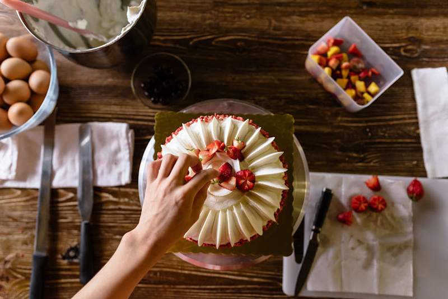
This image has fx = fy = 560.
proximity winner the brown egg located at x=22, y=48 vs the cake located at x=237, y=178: The cake
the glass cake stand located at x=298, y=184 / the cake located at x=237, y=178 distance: 17.9 centimeters
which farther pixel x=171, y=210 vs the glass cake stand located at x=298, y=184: The glass cake stand located at x=298, y=184
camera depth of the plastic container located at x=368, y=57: 109.8 centimeters
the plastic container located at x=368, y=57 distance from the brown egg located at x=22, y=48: 65.0 centimeters
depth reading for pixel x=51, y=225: 106.9 centimeters
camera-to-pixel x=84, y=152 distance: 106.9 centimeters
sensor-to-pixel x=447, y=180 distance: 106.4 centimeters
